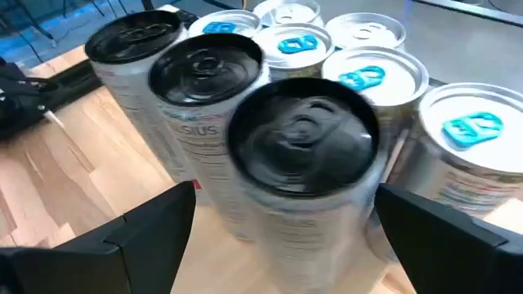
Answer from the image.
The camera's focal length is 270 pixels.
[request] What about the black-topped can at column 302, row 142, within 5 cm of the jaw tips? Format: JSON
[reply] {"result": true}
